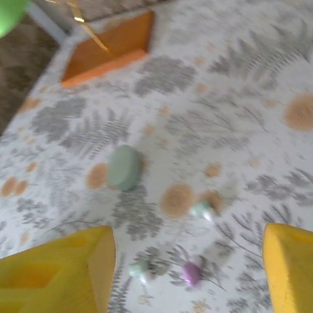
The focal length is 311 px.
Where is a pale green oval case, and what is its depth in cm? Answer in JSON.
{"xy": [124, 167], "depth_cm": 39.0}
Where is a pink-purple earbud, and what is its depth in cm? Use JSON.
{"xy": [192, 273], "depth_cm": 28.4}
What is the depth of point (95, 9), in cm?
76.2
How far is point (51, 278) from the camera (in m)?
0.070
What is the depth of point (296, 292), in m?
0.069
